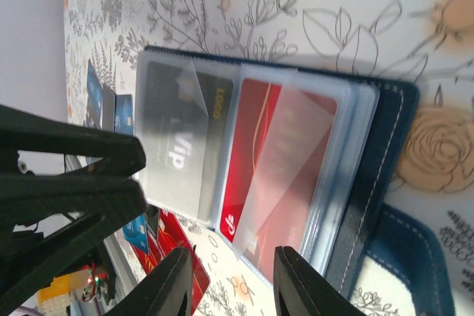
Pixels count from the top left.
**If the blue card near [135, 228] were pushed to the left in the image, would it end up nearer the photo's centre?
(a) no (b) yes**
a

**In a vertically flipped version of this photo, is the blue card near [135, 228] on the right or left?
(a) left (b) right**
a

